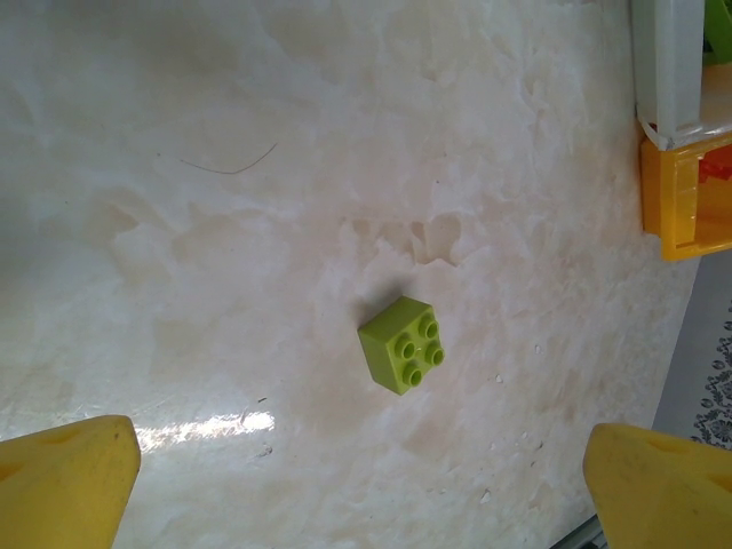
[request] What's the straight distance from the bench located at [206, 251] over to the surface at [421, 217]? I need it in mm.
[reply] 108mm.
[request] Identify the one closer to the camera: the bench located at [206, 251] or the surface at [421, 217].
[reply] The bench located at [206, 251].
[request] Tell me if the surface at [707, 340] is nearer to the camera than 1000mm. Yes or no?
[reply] Yes.
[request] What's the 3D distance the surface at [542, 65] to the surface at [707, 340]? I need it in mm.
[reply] 614mm.
